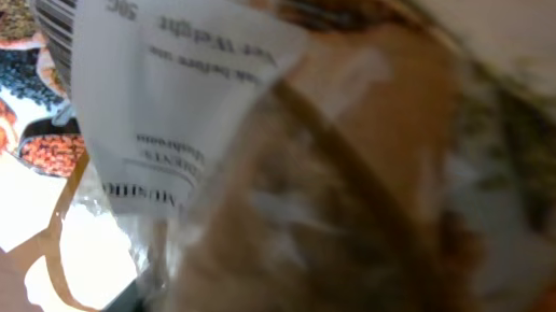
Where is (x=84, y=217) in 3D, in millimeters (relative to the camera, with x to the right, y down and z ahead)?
(-57, 18, 100)

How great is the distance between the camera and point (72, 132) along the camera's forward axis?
85 mm

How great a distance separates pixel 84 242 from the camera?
0.11 meters

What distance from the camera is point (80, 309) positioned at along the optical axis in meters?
0.12

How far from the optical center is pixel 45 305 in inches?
4.89

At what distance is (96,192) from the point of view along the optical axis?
94 millimetres

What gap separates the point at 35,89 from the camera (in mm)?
80

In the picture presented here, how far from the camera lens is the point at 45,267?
0.11 meters

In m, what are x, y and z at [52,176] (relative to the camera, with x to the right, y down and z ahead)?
(-0.063, 0.006, 0.093)

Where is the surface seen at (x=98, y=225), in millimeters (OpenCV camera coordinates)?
(-54, 21, 102)

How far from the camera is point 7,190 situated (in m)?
0.10

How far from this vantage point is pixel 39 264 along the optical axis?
0.11m

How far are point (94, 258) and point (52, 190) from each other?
0.03 metres
